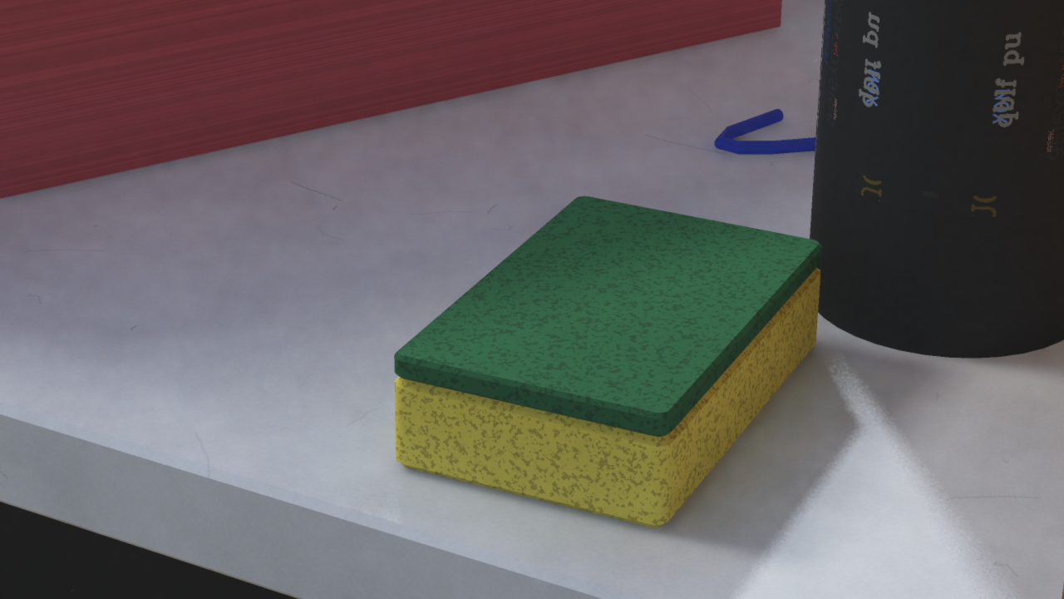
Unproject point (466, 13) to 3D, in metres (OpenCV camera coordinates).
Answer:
(-0.021, -0.092, 0.801)

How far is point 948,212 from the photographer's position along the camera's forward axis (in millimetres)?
630

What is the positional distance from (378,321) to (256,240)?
0.210 ft

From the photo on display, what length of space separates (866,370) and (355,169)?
0.629 ft

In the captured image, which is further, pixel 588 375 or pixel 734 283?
pixel 734 283

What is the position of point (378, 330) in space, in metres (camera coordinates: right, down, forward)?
(-0.040, 0.008, 0.658)

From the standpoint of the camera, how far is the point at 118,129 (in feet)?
2.447

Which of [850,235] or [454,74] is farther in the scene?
[454,74]

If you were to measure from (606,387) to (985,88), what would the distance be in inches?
5.10

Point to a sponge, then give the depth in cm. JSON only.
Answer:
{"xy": [608, 358], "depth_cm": 57.7}

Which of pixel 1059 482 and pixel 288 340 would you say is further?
pixel 288 340

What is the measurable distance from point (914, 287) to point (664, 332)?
0.280 ft

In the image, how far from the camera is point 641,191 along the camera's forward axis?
745 mm

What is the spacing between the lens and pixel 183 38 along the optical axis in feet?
2.450

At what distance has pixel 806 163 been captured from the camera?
766 millimetres

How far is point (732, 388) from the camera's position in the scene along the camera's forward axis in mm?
591

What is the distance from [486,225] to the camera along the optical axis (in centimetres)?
72.0

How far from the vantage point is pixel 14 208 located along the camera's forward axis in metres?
0.728
